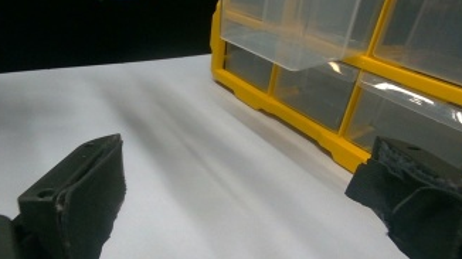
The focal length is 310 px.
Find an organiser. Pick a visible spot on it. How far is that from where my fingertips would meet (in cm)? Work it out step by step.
Where the fingertips would meet: at (237, 153), depth ≈ 11.2 cm
Organiser: at (301, 10), depth ≈ 24.2 cm
Ahead = object depth - fingertip depth = 24.2 - 11.2 = 13.0 cm
Right of the fingertips ≈ 6.0 cm
Down from the fingertips ≈ -10.5 cm
Straight-line distance = √(ahead² + right² + down²) = √(13.0² + 6.0² + (-10.5)²) = 17.8 cm
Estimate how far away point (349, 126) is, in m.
0.34
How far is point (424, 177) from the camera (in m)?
0.08
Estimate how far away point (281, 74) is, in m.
0.41
